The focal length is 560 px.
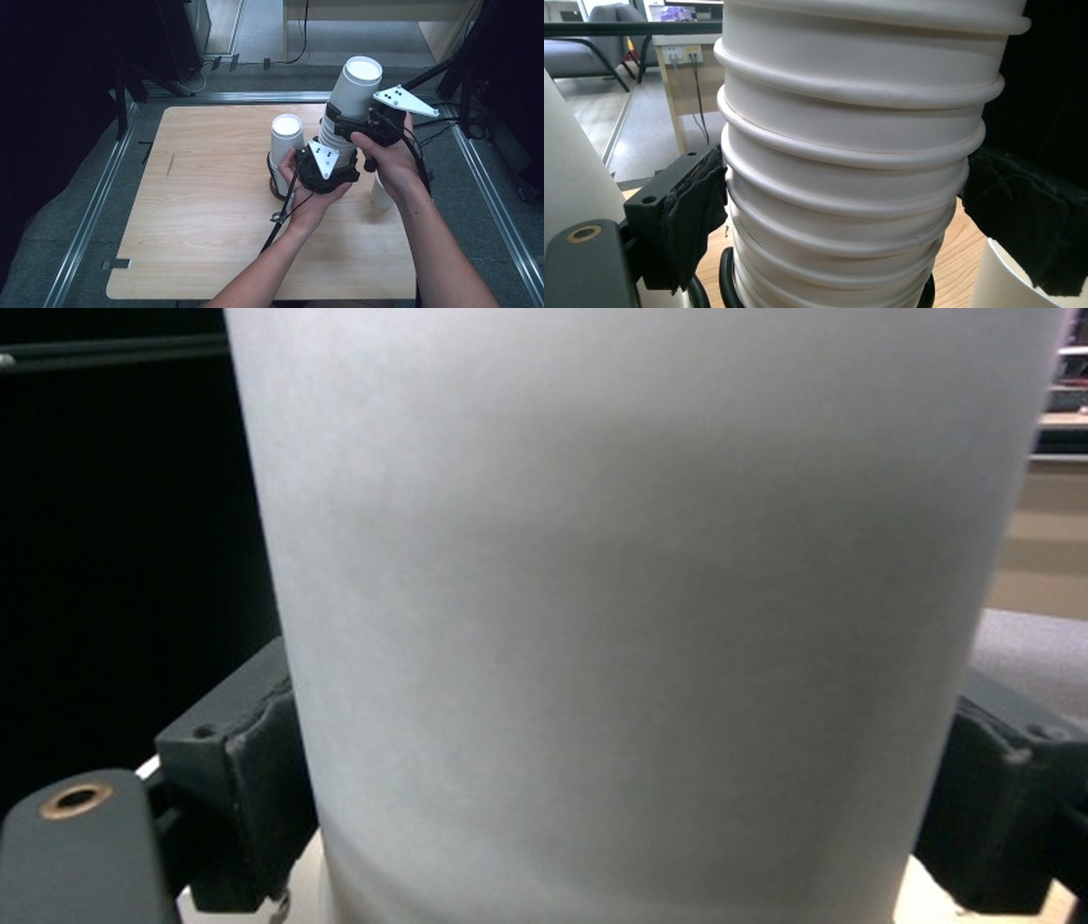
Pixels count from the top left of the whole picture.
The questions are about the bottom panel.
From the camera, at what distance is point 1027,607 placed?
125.5 cm

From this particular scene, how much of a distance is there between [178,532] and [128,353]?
1.064ft

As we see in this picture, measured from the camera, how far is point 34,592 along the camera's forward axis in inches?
36.00

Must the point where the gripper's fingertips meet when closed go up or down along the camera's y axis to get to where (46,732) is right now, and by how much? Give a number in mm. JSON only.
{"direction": "down", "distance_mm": 195}

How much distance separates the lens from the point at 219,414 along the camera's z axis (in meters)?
1.138

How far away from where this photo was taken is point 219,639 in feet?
3.936

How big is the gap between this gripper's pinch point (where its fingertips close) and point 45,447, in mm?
1171

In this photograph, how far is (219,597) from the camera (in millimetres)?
1190

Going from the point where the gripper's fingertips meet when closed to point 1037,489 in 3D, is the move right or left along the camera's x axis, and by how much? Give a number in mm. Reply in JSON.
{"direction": "right", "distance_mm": 1033}

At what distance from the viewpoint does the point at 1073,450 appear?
83.2 centimetres

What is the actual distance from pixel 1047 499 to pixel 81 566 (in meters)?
1.886

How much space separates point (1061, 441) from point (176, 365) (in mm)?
1507

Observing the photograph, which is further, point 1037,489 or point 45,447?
point 1037,489

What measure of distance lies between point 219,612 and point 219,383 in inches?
18.56

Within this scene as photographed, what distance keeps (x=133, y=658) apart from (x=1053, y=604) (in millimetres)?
1927

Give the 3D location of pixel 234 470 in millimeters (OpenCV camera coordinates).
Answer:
(-657, -308, 1184)

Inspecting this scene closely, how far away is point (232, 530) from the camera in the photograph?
119.9cm

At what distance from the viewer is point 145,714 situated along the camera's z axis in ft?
3.540

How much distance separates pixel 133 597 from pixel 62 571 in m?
0.119

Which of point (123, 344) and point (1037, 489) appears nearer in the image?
point (123, 344)

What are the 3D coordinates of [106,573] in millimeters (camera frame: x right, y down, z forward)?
(-788, -75, 999)

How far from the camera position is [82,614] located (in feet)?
3.200

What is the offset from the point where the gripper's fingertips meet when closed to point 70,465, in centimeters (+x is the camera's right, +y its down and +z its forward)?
(-80.5, -25.9, 82.1)

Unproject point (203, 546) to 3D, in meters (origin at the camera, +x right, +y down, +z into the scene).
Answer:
(-0.702, -0.145, 1.149)
